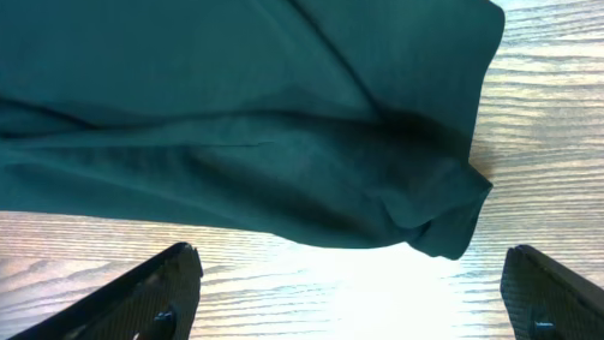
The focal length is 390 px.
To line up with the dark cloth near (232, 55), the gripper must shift left.
